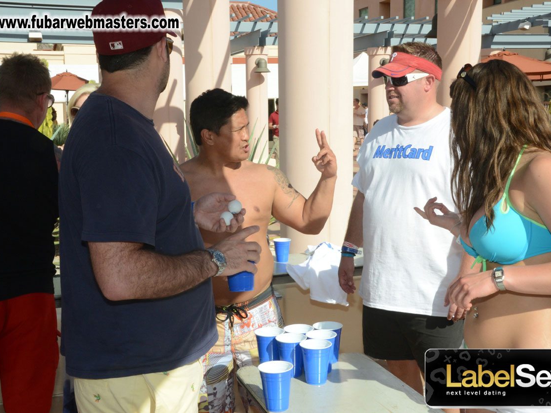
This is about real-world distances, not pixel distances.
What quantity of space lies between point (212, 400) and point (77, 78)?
11.7m

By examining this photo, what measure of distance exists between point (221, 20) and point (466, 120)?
6.48 m

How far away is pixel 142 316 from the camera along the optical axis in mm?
1594

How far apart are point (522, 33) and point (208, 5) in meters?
16.9

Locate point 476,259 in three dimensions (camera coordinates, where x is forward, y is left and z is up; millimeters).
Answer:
(2078, -773, -206)

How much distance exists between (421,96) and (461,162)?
0.85 meters

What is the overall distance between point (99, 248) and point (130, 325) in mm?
289

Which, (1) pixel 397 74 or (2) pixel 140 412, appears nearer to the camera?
(2) pixel 140 412

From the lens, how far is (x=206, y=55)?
7.77 metres

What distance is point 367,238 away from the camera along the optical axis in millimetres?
2959

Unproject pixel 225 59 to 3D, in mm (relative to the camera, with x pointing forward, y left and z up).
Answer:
(8048, 741, 2187)

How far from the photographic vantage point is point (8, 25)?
36.3 ft

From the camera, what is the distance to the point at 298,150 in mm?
4311

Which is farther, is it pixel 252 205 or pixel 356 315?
pixel 356 315

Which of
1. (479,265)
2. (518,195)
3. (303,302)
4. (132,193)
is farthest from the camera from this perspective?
(303,302)

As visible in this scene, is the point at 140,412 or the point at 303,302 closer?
the point at 140,412

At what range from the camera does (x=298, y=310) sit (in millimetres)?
3743

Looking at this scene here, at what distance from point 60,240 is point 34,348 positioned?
1243 mm

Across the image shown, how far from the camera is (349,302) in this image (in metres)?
3.85

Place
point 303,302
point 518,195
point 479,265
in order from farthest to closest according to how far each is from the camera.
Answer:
1. point 303,302
2. point 479,265
3. point 518,195

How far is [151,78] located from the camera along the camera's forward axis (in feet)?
5.40

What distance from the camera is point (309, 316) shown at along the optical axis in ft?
12.4

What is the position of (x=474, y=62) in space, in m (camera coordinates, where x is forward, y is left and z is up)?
(7.61, -2.81, 2.03)
